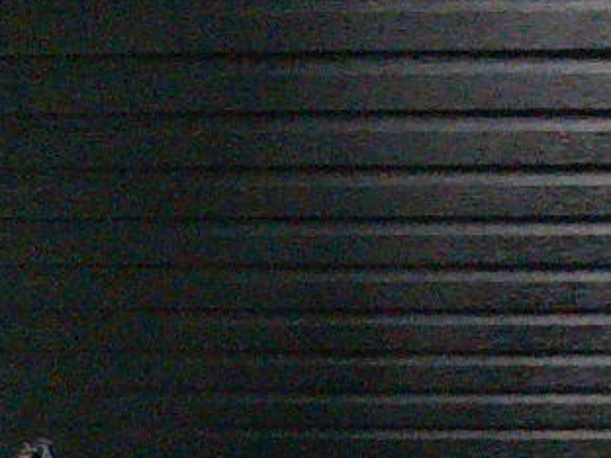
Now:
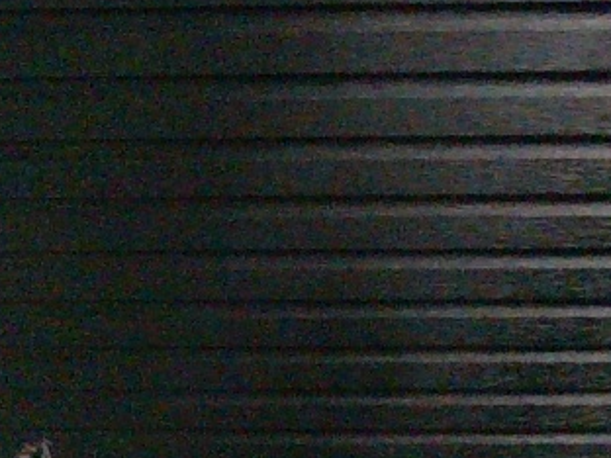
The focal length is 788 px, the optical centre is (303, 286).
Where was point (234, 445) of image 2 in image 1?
[242, 406]
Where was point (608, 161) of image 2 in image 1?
[592, 134]
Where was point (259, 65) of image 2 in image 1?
[267, 44]
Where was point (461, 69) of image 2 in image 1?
[454, 48]
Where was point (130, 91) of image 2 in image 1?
[147, 68]
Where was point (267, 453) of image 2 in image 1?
[274, 413]
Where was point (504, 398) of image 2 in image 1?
[496, 361]
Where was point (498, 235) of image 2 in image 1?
[489, 205]
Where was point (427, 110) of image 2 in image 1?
[423, 86]
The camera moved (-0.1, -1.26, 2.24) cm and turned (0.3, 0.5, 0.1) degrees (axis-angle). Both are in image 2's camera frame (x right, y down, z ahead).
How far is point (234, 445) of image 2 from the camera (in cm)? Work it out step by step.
Same point in image 1: (242, 406)
Lens distortion: small
Corrected for the turn = (242, 406) rotated by (-0.3, -0.5, -0.1) degrees = (235, 410)
Disparity in y = 410 - 445 = -35 px
Pixels from centre = 410 - 286 = 124 px
Depth = (focal length * move down - pixels from centre * move ahead) / disparity = (788 * (-1.26) - 124 * 2.24) / (-35) = (-992.88 - 277.76) / (-35) = -1270.64 / (-35) = 36.3 cm
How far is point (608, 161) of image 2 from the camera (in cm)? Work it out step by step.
Same point in image 1: (592, 134)
Lens distortion: small
Corrected for the turn = (592, 134) rotated by (-0.3, -0.5, -0.1) degrees = (584, 138)
Disparity in x = 584 - 608 = -24 px
Pixels from centre = 584 - 303 = 281 px
Depth = (focal length * move right - pixels from centre * move ahead) / disparity = (788 * (-0.1) - 281 * 2.24) / (-24) = (-78.8 - 629.44) / (-24) = -708.24 / (-24) = 29.5 cm
